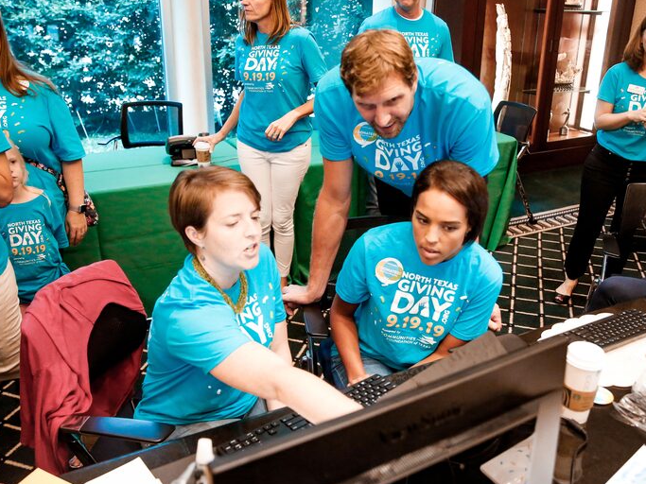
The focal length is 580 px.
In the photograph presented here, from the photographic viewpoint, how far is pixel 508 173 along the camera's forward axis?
3.68 m

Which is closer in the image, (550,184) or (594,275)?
(594,275)

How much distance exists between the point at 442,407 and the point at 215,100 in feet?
13.1

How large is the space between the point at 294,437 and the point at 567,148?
221 inches

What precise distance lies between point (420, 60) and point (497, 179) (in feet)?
6.41

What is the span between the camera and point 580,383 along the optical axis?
1.23 m

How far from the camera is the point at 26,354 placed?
4.57 feet

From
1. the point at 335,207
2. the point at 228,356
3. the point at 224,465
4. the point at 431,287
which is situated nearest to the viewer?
the point at 224,465

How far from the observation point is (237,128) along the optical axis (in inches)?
123

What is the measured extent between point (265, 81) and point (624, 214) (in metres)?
1.79

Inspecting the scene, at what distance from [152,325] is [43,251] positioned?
1116 mm

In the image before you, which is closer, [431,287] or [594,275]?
[431,287]

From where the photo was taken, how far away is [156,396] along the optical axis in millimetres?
1537

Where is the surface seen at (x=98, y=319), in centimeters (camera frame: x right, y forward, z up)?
(-58, 156, -20)

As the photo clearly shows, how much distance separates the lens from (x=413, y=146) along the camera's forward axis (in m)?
1.95

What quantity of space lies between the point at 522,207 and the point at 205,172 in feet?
12.3

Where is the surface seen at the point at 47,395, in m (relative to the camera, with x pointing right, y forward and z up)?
(-0.64, 1.39, -0.36)

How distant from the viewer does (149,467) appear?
1170 mm

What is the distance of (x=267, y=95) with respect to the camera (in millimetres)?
2934

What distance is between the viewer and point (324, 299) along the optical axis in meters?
2.05

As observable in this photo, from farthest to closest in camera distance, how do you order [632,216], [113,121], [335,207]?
[113,121] → [632,216] → [335,207]

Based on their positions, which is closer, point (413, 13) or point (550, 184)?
point (413, 13)

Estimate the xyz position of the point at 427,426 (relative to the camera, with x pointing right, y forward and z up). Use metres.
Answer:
(0.14, 0.76, -0.24)
